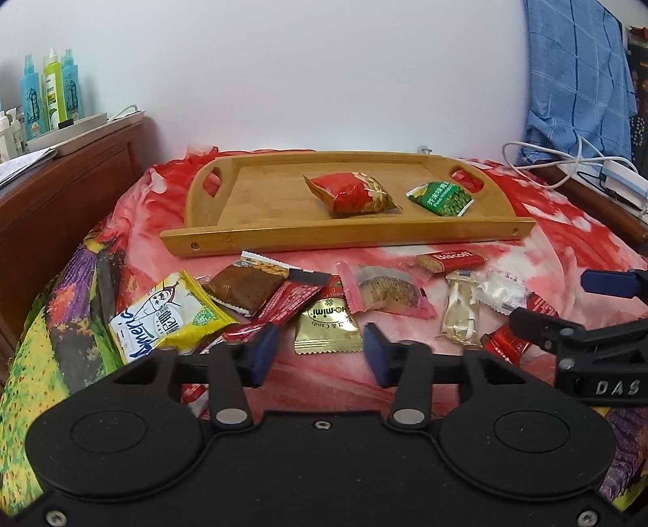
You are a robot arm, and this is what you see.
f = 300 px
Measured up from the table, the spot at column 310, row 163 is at 0.0 inches.
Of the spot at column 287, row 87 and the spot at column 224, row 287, the spot at column 287, row 87 is higher.
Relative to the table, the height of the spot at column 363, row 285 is 0.8 inches.
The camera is 5.8 inches above the table.
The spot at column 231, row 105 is 3.3 inches above the table.
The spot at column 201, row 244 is 0.7 inches above the table.
